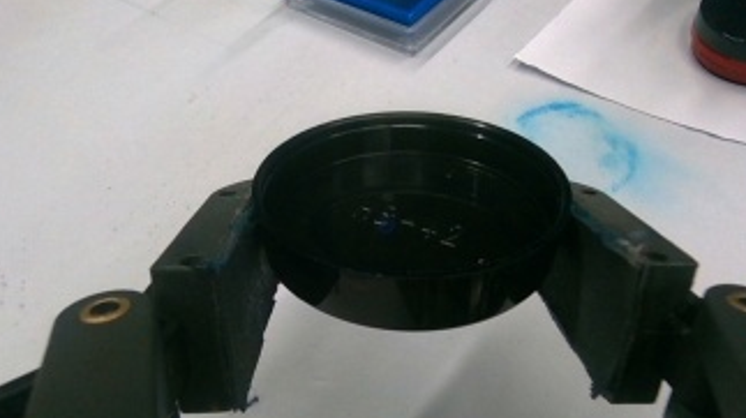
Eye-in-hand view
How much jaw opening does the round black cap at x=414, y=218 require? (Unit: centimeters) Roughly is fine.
5 cm.
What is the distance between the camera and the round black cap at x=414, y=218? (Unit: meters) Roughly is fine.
0.10 m.
